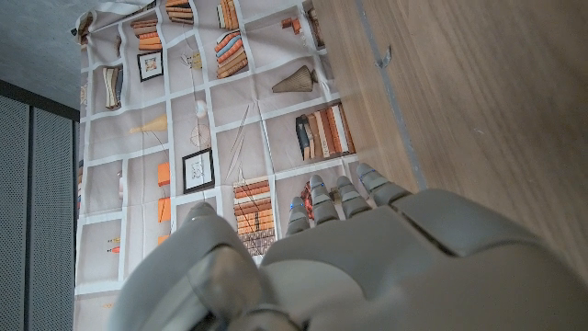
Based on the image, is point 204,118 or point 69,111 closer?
point 204,118

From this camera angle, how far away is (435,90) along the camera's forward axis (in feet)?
0.607

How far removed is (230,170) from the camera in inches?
23.04

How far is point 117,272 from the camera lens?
0.571 metres

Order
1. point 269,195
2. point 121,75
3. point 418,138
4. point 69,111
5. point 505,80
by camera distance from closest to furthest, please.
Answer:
point 505,80, point 418,138, point 269,195, point 121,75, point 69,111

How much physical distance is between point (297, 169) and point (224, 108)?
0.294 metres

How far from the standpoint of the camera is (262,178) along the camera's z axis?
22.22 inches

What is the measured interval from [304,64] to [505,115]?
559mm

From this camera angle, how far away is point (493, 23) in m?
0.123

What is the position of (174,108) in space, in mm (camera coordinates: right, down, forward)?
(-375, -188, 666)

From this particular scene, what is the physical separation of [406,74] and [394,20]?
55 millimetres

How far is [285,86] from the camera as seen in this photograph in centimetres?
61.3

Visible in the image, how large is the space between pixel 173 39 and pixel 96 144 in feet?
1.388

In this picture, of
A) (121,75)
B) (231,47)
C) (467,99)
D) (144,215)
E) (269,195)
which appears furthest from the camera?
(121,75)

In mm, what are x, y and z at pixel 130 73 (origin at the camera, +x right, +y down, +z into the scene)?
(-570, -323, 736)

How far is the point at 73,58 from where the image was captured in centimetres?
104.4

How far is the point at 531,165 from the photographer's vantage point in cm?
12.1

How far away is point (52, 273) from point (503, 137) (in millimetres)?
1646

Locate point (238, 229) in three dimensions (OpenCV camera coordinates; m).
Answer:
(-0.136, 0.143, 0.545)

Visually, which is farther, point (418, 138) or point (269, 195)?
point (269, 195)

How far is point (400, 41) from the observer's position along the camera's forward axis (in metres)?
0.221

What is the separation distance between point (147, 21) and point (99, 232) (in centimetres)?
70.6

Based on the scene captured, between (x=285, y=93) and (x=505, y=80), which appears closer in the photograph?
(x=505, y=80)
